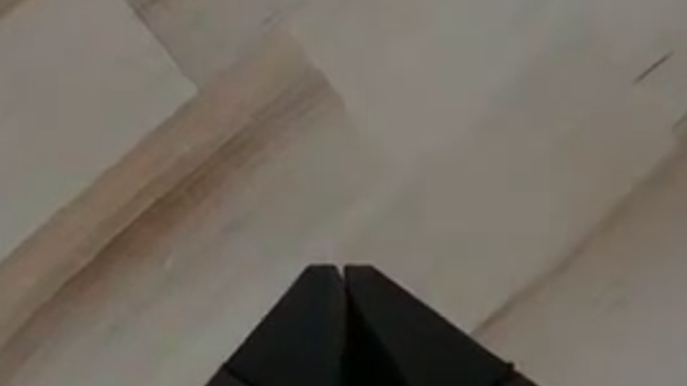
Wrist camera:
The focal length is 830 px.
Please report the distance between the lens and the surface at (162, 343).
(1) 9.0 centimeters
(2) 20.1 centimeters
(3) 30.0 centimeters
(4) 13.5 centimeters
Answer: 2
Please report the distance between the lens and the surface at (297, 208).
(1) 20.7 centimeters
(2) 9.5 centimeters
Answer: 1
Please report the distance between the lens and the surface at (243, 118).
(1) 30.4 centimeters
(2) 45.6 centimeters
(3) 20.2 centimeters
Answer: 3
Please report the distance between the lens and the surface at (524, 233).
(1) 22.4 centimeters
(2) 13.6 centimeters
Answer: 1
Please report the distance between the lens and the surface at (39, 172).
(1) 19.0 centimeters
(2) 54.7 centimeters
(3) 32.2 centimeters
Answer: 1
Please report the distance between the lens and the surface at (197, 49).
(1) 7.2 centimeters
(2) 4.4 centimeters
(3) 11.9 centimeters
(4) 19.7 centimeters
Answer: 4
